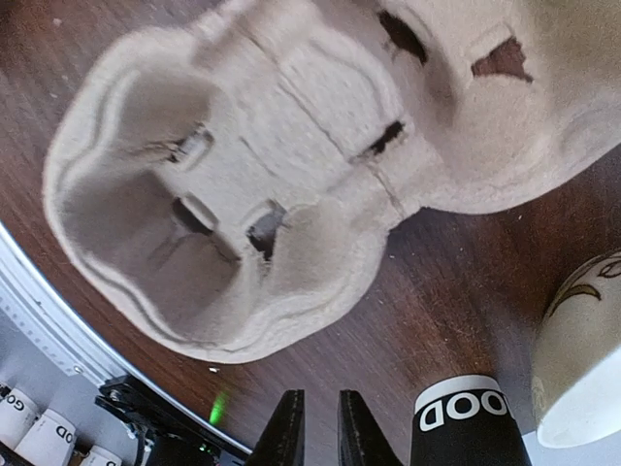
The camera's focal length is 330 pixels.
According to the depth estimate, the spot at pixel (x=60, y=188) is 8.9 cm from the camera.
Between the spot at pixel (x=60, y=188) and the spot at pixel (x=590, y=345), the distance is 19.4 cm.
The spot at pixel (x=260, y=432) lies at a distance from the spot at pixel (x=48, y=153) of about 26.3 cm.
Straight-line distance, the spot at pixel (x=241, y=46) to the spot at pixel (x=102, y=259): 9.0 cm.
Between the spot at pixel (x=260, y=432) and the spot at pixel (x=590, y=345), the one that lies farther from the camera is the spot at pixel (x=260, y=432).
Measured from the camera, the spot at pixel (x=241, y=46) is 6.8 cm away.
